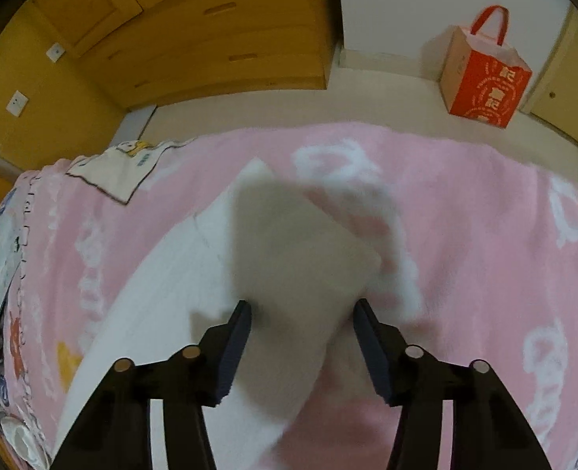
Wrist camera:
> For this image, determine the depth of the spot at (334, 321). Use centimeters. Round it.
12 centimeters.
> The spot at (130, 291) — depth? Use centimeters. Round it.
Maybe 15 centimeters.
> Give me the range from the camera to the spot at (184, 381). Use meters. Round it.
0.06 meters from the camera.
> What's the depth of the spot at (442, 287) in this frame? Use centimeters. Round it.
That's 12 centimeters.
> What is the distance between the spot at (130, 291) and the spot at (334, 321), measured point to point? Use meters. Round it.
approx 0.15 meters
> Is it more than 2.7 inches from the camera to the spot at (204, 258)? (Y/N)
Y
